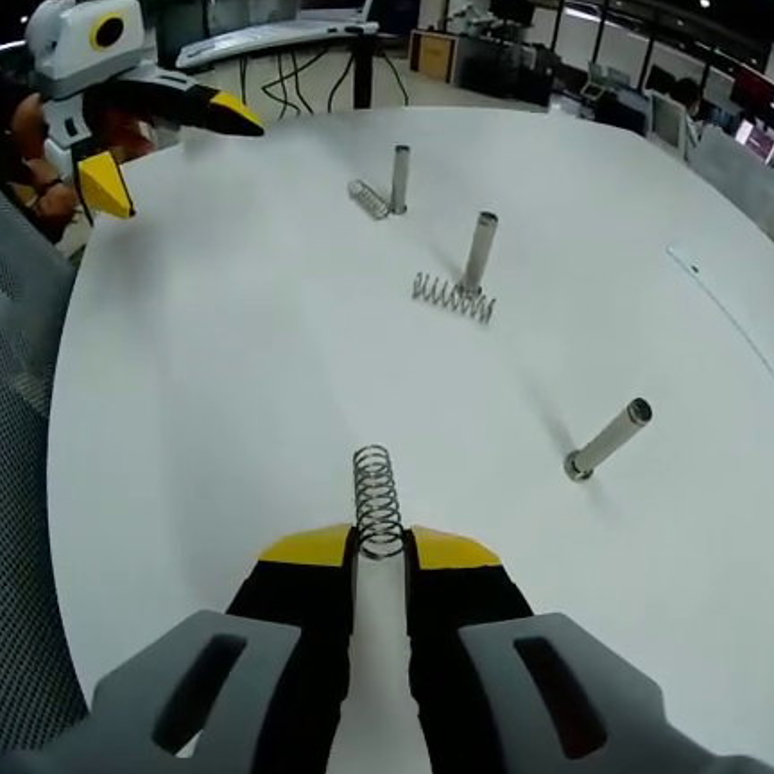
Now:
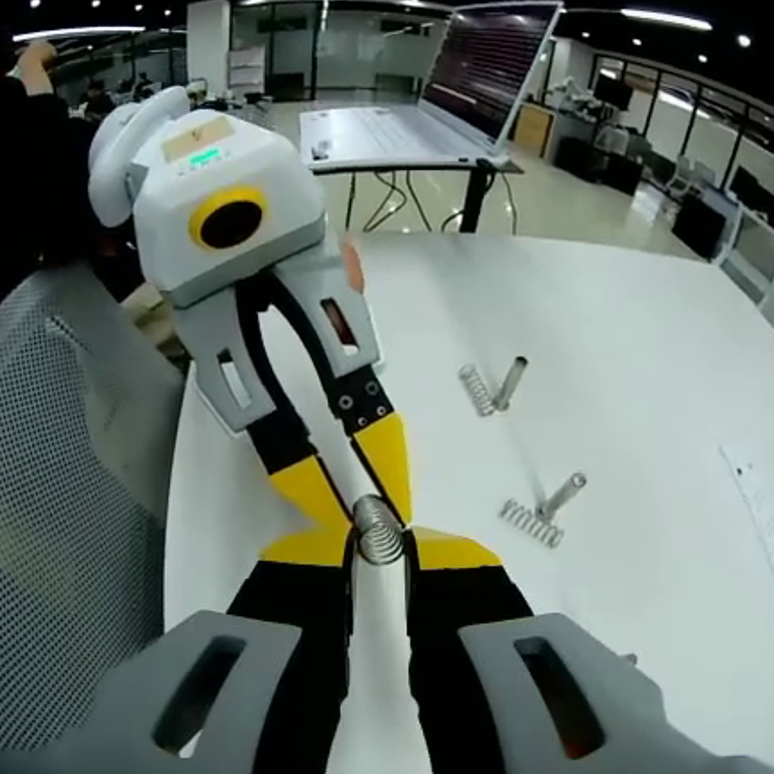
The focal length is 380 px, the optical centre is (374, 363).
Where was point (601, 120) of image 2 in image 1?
[505, 40]
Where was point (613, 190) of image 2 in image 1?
[525, 103]
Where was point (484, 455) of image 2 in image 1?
[386, 250]
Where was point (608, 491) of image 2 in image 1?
[542, 274]
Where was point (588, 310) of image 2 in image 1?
[488, 148]
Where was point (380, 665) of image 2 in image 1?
[293, 488]
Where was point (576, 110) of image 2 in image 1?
[478, 33]
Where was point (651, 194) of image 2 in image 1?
[566, 104]
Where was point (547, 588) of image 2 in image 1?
[495, 367]
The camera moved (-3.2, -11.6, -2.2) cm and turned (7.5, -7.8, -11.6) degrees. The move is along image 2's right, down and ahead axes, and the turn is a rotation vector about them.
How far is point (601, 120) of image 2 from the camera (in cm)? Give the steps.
Match in image 1: (505, 40)
Lens distortion: too large to triangulate
Depth ≈ 364.4 cm
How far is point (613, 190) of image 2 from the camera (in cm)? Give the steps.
Match in image 1: (525, 103)
Lens distortion: too large to triangulate
Depth ≈ 395.9 cm
